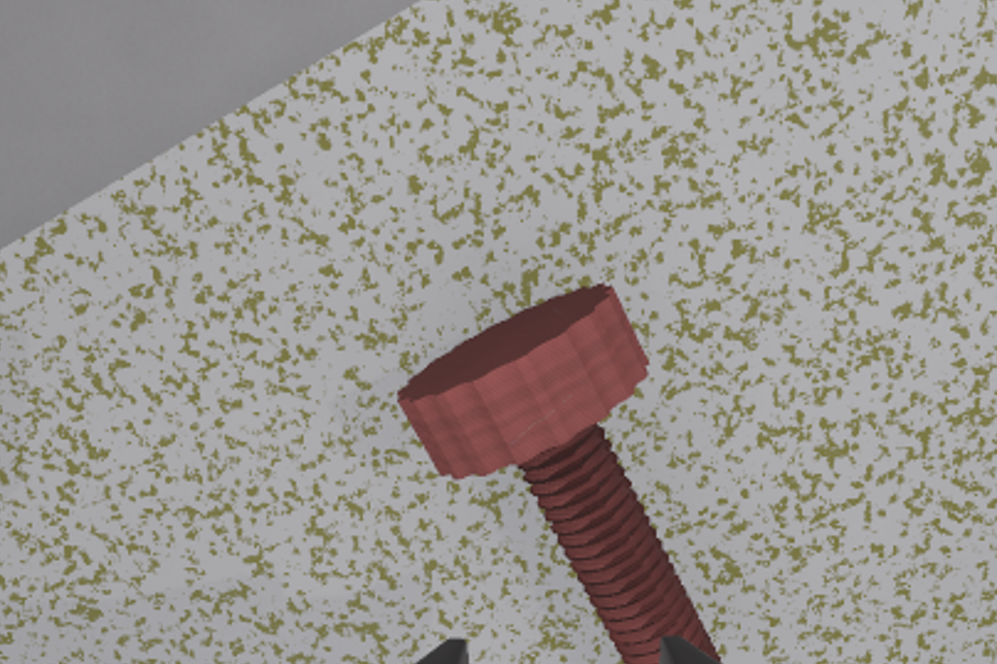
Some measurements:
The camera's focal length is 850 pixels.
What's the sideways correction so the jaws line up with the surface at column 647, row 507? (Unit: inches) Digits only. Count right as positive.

0.8

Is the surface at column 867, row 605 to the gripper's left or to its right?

right

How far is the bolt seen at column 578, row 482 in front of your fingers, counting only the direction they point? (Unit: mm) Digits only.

46

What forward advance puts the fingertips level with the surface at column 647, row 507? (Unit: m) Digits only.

0.078

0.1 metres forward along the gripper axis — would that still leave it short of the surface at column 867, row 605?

No

